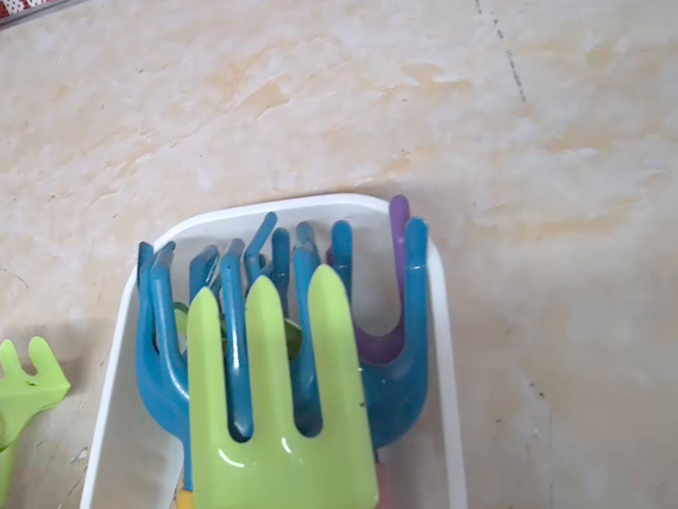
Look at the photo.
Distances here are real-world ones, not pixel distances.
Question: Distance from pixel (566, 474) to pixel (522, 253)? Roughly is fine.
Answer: 11 centimetres.

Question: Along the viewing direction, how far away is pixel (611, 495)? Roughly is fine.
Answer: 26 centimetres.

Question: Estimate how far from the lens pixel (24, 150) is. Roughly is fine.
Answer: 45 centimetres.

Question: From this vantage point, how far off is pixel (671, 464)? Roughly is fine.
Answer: 26 centimetres.

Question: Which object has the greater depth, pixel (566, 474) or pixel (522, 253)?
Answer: Pixel (522, 253).

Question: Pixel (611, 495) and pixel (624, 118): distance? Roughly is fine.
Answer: 19 centimetres.

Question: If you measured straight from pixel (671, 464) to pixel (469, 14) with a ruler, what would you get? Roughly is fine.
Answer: 29 centimetres.

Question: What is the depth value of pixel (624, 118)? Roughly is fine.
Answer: 35 centimetres.

